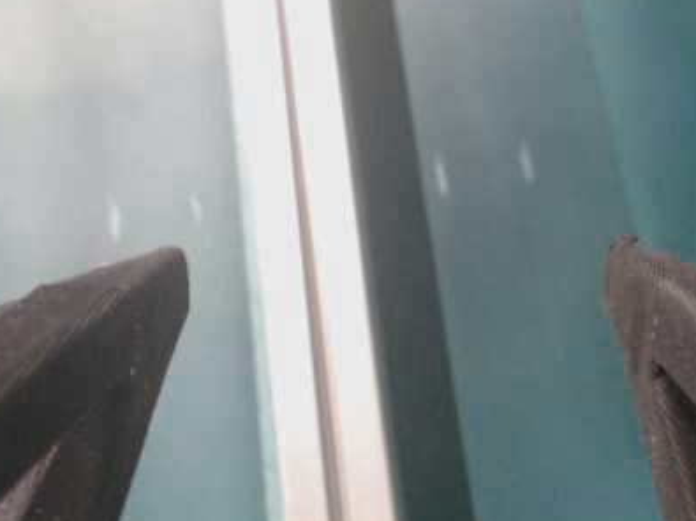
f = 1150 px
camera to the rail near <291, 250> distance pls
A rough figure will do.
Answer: Roughly 33 cm
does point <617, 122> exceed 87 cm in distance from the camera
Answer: No
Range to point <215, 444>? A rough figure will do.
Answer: Roughly 36 cm
